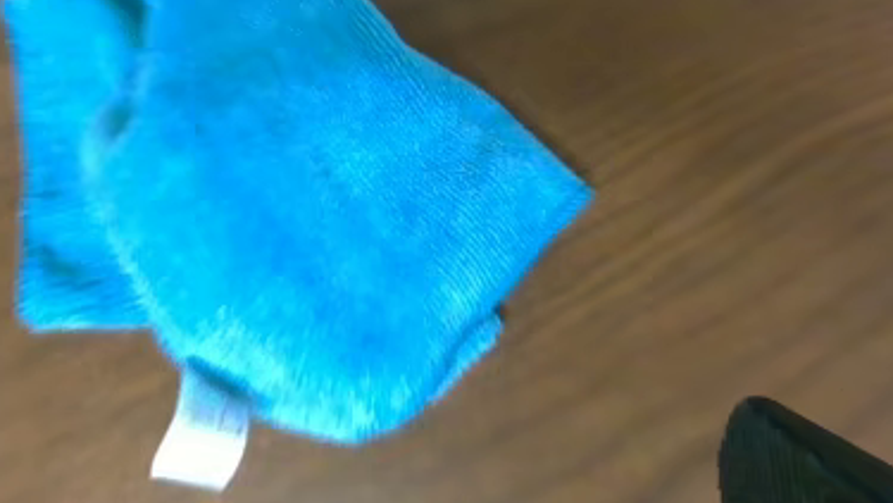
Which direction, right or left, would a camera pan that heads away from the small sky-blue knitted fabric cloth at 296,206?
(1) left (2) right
(2) right
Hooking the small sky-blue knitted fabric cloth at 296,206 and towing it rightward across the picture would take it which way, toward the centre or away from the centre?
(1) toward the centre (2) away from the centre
(1) toward the centre
